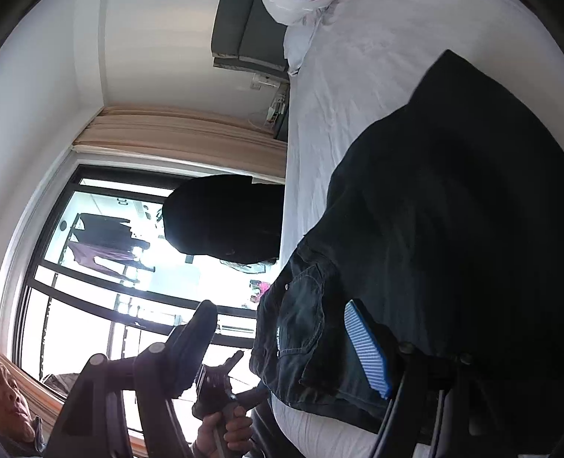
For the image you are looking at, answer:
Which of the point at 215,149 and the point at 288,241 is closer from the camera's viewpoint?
the point at 288,241

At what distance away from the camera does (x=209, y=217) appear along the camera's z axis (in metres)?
1.13

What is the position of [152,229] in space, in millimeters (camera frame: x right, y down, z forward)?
(-1301, -6, 2031)

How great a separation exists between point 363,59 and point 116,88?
2.38 metres

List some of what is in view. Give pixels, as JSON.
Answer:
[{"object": "jeans", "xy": [427, 245]}, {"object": "window", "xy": [112, 263]}]

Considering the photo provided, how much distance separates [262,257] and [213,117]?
51.11 inches

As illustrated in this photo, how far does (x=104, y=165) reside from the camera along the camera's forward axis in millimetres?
1473

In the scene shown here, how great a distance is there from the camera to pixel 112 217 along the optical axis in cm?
168.9

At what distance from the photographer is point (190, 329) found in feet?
0.27

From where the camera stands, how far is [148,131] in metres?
1.47

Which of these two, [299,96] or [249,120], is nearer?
[299,96]

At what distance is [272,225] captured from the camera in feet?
3.81

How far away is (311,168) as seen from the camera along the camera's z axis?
45.5 centimetres

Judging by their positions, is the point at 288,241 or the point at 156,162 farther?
the point at 156,162

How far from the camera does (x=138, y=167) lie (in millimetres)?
1516

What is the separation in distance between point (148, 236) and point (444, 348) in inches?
93.08

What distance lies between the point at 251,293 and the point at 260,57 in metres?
2.33

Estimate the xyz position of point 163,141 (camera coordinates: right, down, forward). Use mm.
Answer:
(-890, -667, 1463)
